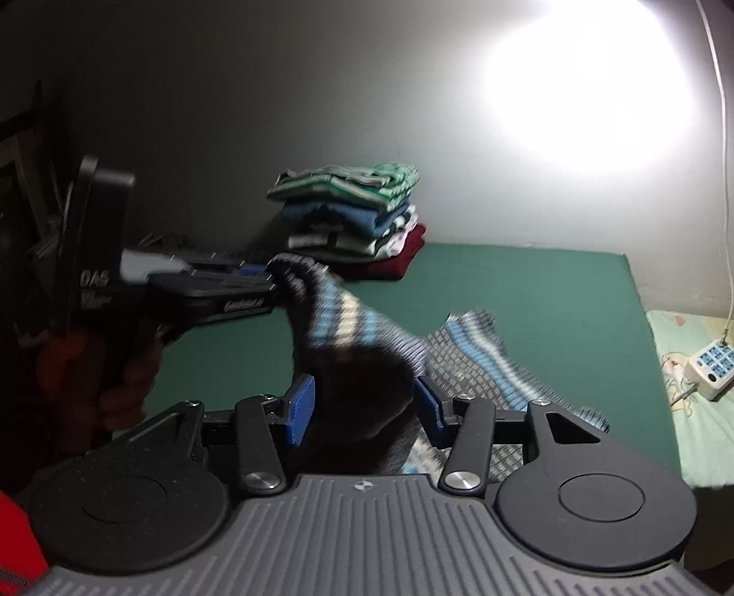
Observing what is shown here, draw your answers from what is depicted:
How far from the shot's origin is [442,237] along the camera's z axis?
0.79 metres

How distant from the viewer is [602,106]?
47.9cm

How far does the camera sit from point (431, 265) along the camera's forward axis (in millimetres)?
733

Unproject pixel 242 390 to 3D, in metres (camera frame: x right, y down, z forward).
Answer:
(-0.183, 0.136, 0.478)

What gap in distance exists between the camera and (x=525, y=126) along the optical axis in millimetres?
579

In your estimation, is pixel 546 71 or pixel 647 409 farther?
pixel 546 71

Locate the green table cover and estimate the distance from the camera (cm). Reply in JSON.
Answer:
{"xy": [528, 293], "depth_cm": 57.3}

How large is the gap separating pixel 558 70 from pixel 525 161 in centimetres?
22.0

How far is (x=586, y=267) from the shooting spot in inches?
23.83

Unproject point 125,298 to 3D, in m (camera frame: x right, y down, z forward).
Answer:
(-0.124, -0.001, 0.147)

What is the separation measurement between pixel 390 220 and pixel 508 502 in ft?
1.96

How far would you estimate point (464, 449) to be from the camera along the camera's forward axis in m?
0.07

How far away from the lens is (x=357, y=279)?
68.0 cm

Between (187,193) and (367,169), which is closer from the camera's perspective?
(367,169)

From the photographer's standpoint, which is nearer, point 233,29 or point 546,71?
point 546,71

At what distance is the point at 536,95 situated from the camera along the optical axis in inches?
20.96

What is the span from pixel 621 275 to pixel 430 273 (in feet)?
1.37

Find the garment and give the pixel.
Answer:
(348,321)

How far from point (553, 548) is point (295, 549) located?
3.9 cm
